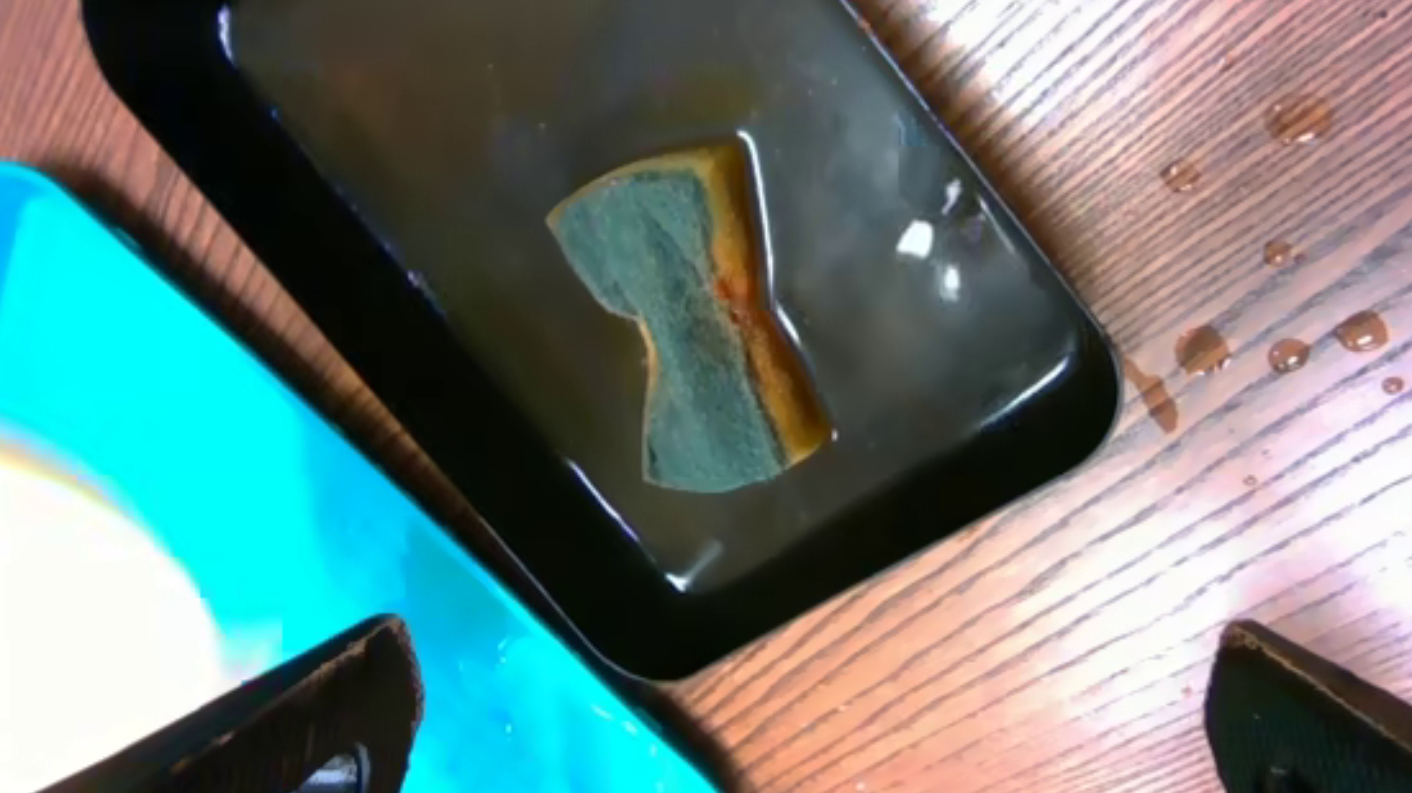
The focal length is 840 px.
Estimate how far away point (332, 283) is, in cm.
26.3
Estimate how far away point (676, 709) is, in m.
0.32
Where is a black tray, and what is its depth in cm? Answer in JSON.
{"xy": [396, 57], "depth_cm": 25.5}
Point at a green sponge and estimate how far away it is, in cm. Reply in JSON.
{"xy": [648, 229], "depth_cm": 21.9}
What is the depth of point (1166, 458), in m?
0.23
